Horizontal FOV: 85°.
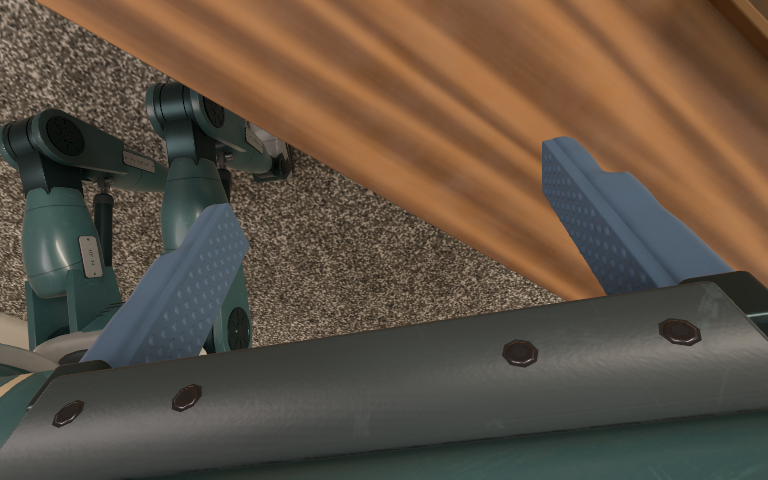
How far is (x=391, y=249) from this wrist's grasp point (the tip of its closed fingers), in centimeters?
127.1

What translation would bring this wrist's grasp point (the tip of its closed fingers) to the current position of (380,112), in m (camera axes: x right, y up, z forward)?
(-0.003, 0.095, 0.214)

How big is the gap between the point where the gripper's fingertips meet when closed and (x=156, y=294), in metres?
0.079

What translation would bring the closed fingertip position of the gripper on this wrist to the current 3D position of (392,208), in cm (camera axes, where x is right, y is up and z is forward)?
(2.7, 8.4, 117.7)

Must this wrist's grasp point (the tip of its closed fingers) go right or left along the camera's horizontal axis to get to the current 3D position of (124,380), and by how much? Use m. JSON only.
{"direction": "left", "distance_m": 0.044}

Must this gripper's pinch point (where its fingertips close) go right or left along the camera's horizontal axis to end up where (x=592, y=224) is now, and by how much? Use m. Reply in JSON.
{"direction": "right", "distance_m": 0.053}

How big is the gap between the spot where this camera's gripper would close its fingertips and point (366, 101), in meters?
0.233

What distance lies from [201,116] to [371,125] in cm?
45.5

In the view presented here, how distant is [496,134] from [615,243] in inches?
11.86

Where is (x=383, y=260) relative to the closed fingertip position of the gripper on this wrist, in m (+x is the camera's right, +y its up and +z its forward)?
(-0.002, -0.086, 1.298)

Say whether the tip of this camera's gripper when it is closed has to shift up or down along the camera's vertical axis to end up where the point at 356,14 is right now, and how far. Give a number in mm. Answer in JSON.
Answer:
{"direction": "up", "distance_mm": 157}

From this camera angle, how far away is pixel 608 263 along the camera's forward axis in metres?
0.099

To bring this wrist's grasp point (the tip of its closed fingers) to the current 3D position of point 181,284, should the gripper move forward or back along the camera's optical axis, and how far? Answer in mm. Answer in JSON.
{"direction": "back", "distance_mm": 34}

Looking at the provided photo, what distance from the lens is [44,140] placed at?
73.5 cm

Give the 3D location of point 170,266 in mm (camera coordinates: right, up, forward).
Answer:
(-62, -8, 122)

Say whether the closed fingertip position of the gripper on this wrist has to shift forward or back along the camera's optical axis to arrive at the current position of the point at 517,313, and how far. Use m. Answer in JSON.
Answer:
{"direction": "back", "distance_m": 0.088}

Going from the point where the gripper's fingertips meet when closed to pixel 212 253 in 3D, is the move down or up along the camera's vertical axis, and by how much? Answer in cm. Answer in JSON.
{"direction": "down", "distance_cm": 2.0}

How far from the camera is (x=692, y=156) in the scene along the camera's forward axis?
1.269 feet

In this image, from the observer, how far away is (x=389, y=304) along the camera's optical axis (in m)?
1.570

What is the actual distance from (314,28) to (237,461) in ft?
1.106
